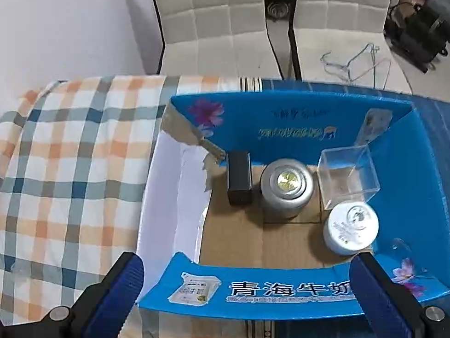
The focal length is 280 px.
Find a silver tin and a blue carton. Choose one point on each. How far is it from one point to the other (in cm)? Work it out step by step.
Silver tin: at (287, 183), depth ≈ 33.8 cm
Blue carton: at (272, 125), depth ≈ 35.7 cm
Difference across the image ≈ 7.5 cm
Depth difference = 35.7 - 33.8 = 1.9 cm
Total distance = sqrt(difference across the image^2 + depth difference^2) = sqrt(7.5^2 + 1.9^2) = 7.7 cm
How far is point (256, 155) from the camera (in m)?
0.396
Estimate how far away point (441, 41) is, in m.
1.277
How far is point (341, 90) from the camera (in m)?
0.471
